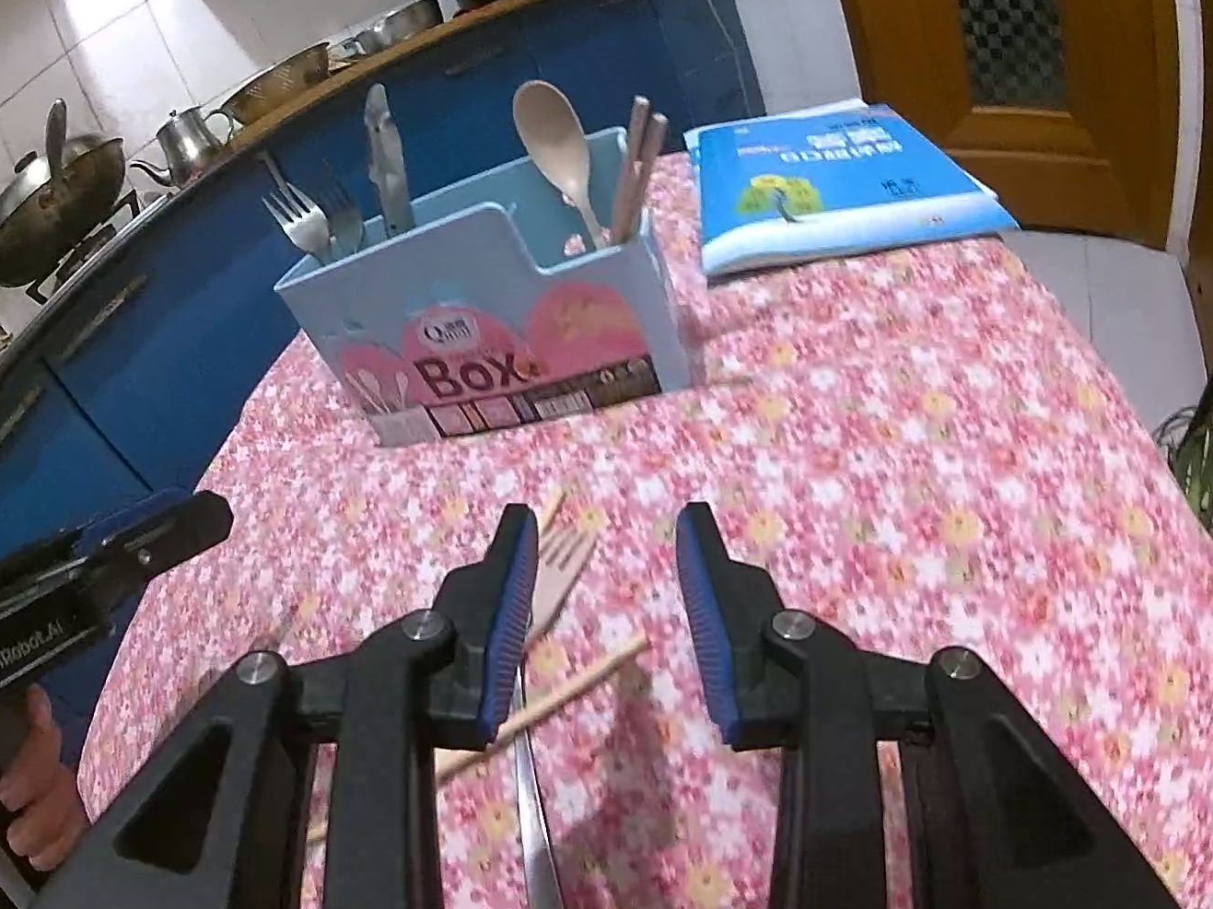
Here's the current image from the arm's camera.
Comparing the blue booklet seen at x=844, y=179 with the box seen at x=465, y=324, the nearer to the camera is the box.
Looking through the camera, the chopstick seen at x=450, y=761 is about 6.2 inches away.
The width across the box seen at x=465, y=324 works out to 5.2 inches.
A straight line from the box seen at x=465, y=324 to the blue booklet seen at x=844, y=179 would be 11.1 inches long.
